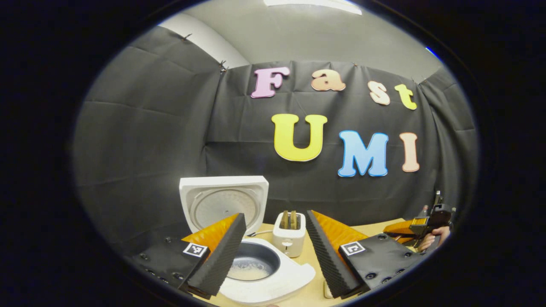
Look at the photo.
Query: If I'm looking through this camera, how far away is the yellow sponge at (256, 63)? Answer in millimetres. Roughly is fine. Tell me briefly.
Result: I can't find the yellow sponge in this picture.
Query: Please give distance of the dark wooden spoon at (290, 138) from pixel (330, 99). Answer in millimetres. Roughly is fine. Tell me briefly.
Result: I can't spot any dark wooden spoon.
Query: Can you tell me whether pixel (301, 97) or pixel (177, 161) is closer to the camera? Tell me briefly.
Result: Pretty sure it's pixel (177, 161).
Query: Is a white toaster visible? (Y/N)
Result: Y
